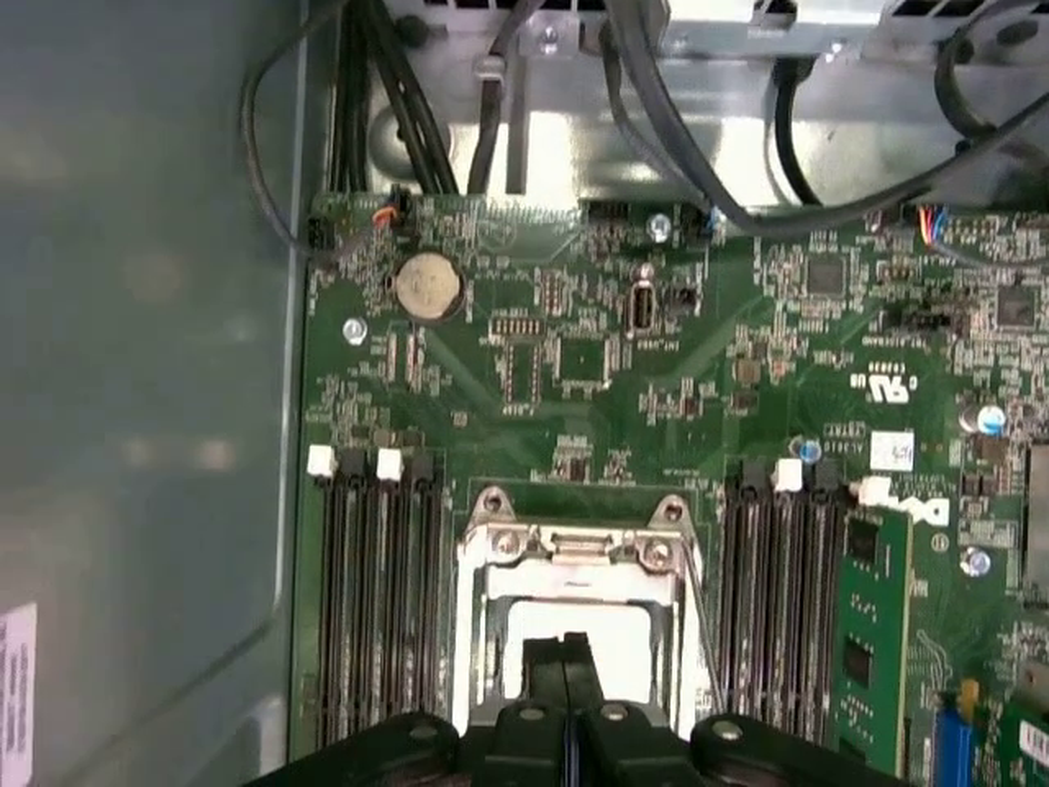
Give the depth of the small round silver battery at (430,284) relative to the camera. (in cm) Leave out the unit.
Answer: 20.0
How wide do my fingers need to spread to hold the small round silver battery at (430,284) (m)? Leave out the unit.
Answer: 0.021
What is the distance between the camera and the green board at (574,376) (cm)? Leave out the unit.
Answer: 20.3
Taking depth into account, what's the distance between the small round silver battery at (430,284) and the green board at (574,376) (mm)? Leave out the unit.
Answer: 53
